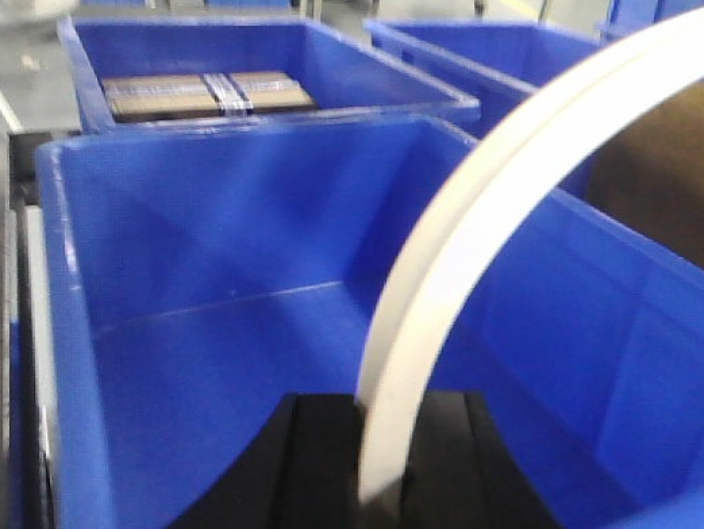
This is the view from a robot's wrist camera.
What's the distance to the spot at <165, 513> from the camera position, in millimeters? ~413 millimeters
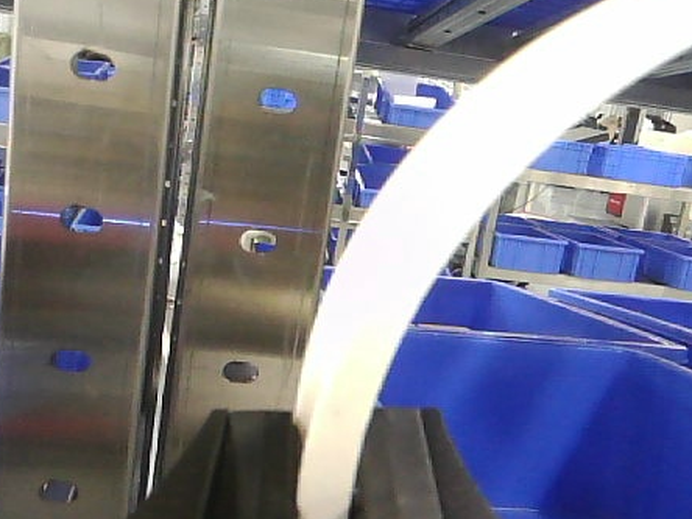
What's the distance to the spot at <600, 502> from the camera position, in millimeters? ~732 millimeters
